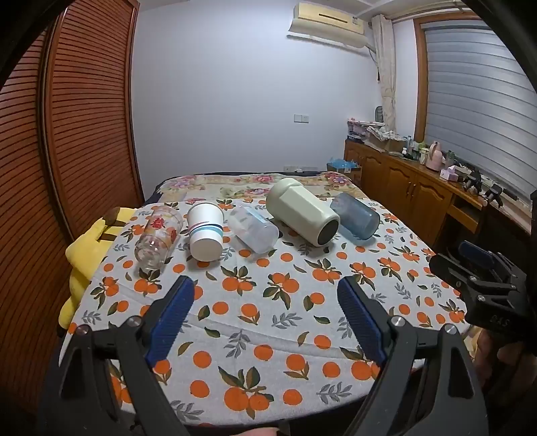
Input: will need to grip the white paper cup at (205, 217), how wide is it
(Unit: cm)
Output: 5.5 cm
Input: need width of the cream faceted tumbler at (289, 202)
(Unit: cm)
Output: 7.4 cm
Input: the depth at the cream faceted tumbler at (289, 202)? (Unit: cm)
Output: 37.9 cm
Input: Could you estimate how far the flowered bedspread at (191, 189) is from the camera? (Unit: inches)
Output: 48.5 in
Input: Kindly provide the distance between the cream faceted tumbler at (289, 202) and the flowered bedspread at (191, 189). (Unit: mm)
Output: 1011 mm
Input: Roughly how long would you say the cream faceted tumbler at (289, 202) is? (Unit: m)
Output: 0.150 m
